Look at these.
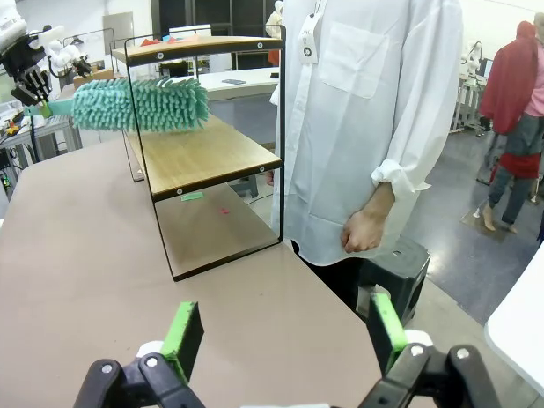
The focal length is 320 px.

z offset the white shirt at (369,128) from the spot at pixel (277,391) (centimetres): 23
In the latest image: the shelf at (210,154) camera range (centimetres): 51
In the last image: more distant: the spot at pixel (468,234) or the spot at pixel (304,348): spot at pixel (468,234)
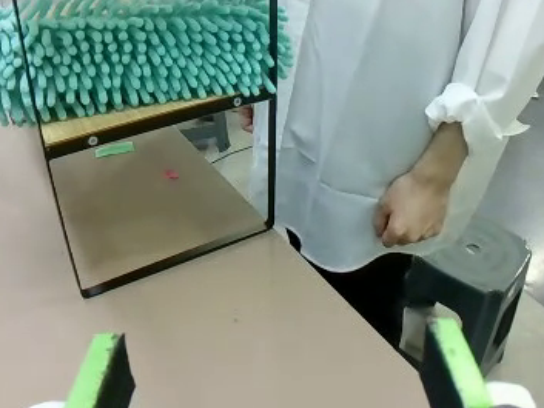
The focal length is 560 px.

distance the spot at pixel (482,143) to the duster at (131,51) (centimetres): 38
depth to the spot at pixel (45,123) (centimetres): 42
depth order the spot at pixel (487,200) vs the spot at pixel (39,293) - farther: spot at pixel (487,200)
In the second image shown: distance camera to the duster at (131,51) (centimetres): 43
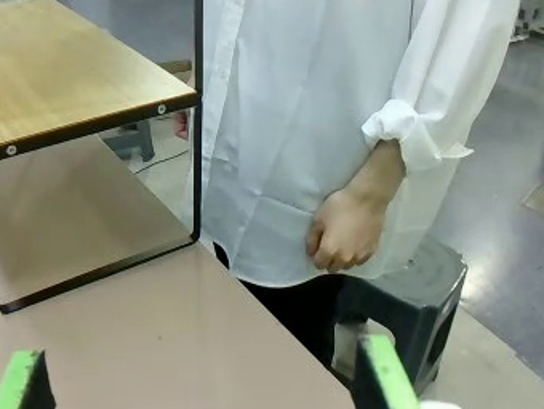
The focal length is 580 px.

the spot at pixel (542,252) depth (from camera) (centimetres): 197
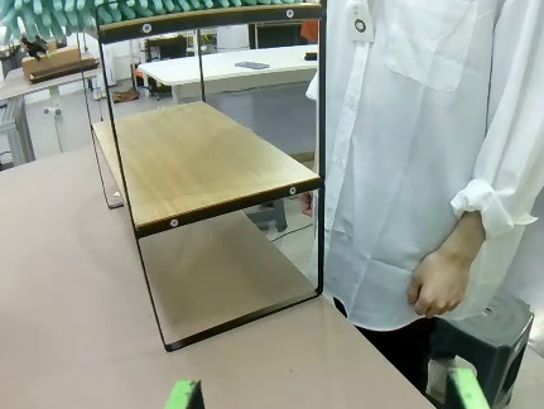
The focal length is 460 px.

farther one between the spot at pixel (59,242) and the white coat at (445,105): spot at pixel (59,242)
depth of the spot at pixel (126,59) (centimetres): 582
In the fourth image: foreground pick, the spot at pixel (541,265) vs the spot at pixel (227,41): spot at pixel (541,265)
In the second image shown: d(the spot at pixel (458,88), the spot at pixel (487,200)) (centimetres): 160
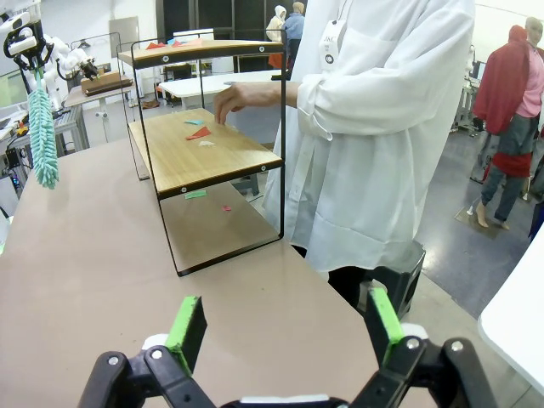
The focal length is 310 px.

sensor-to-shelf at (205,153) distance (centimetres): 51
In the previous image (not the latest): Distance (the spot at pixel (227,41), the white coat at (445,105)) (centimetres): 522
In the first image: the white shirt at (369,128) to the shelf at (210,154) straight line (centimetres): 29
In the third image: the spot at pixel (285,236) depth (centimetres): 71
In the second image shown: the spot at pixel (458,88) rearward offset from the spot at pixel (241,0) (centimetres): 9
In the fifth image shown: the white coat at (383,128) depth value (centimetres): 44
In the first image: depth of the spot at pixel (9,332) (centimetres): 36
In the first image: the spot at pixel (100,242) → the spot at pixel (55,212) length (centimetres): 22
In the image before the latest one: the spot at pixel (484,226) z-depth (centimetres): 53
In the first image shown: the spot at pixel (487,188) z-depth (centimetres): 245
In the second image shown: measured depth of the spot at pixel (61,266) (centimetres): 52
